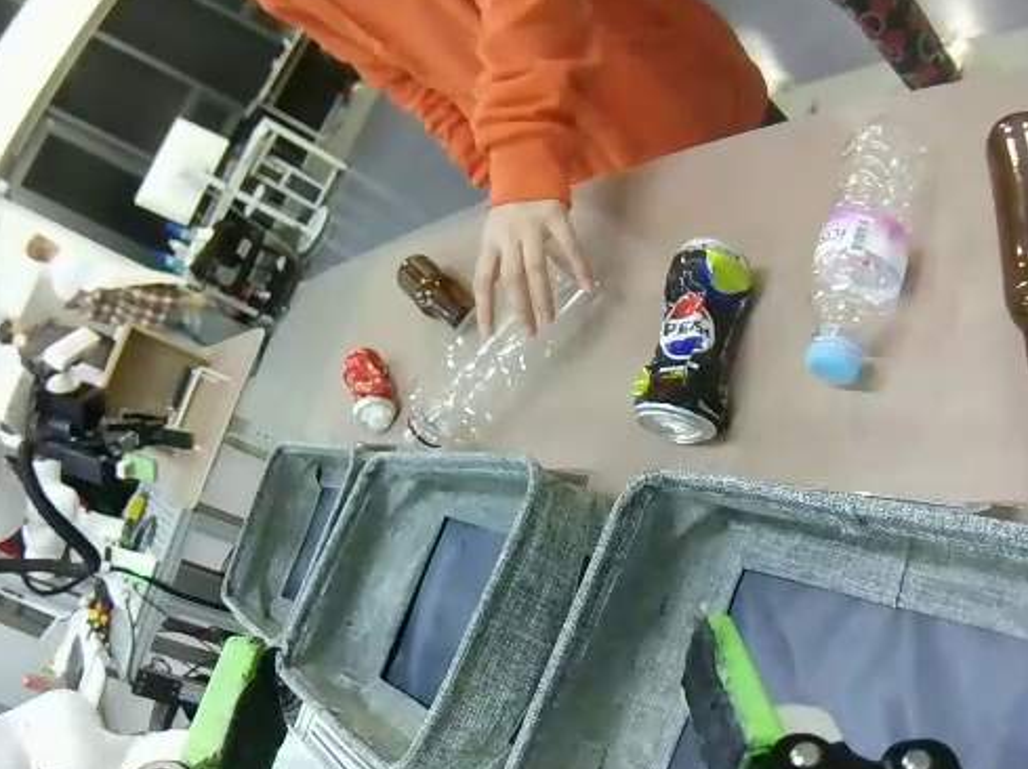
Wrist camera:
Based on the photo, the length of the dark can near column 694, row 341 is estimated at 13.7 cm.
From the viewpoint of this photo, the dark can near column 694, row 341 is 46.6 cm away.
